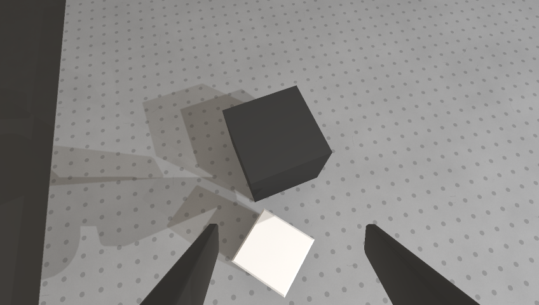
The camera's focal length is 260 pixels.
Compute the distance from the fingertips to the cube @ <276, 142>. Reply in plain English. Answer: The gap between the jaw tips and the cube @ <276, 142> is about 7.2 centimetres.
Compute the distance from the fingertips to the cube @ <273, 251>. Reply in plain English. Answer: The gap between the jaw tips and the cube @ <273, 251> is about 5.4 centimetres.
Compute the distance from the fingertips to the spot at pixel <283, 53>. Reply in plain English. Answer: The gap between the jaw tips and the spot at pixel <283, 53> is about 21.3 centimetres.
